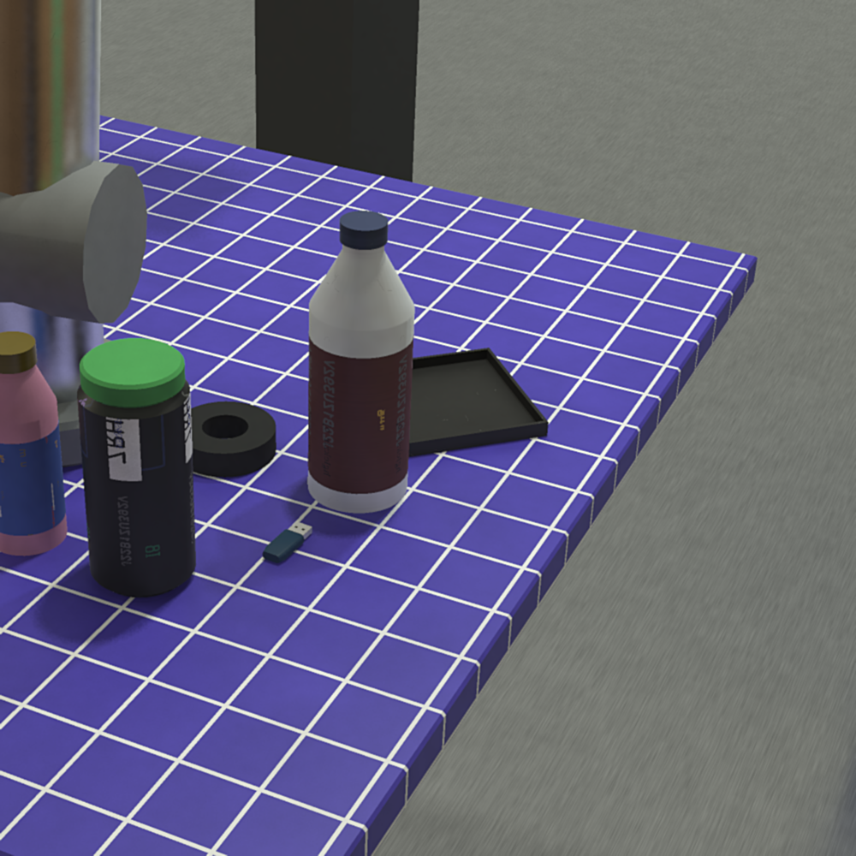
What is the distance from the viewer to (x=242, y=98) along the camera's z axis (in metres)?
4.382

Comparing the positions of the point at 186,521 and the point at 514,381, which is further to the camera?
the point at 514,381

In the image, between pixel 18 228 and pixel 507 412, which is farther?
pixel 507 412

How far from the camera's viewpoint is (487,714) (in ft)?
7.736

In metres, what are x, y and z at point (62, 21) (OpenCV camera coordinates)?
(-0.225, -0.250, 1.049)

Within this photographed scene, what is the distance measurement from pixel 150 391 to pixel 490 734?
4.769ft

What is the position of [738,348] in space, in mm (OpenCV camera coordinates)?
(604, -154, 3316)

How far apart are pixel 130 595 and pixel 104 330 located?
354 mm

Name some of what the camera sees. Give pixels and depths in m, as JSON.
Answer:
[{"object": "bottle", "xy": [359, 374], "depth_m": 1.066}, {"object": "plug", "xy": [287, 543], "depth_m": 1.074}]

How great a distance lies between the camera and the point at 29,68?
105.2 centimetres

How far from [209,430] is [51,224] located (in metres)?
0.190

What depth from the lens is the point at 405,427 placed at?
110.8 centimetres

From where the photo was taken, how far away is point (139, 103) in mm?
4326

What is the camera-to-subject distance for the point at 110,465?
3.206 ft

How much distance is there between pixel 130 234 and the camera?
1142 millimetres

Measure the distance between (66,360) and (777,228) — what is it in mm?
2897

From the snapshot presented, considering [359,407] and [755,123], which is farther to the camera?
[755,123]

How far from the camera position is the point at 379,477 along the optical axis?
3.639ft
